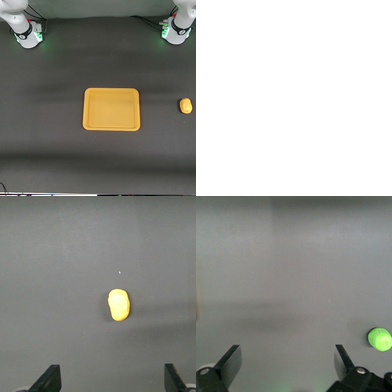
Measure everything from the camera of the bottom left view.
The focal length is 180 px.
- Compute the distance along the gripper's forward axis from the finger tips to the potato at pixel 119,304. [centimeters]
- roughly 34.3 centimeters
